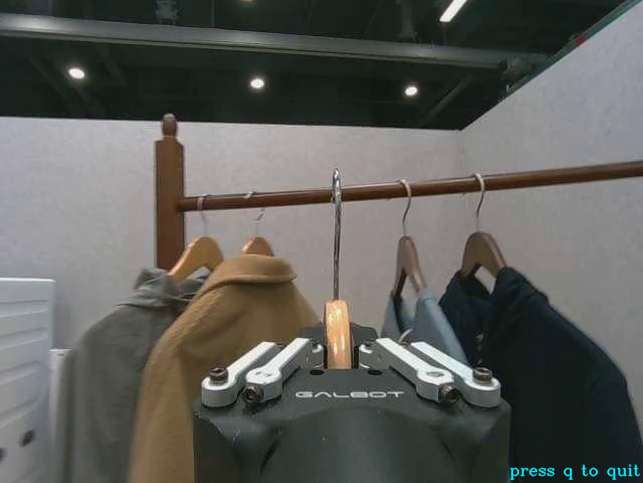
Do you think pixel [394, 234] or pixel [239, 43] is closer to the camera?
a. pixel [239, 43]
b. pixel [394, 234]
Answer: b. pixel [394, 234]
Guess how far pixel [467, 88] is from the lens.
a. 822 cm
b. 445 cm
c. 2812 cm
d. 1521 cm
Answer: b. 445 cm
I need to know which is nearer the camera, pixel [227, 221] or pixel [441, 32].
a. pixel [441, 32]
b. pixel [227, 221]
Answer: b. pixel [227, 221]
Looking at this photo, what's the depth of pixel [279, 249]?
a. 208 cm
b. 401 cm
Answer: a. 208 cm
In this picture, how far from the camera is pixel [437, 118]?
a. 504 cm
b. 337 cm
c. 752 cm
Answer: a. 504 cm
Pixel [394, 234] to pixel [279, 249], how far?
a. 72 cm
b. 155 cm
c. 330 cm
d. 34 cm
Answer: a. 72 cm
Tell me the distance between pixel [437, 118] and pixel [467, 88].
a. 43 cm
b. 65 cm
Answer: b. 65 cm
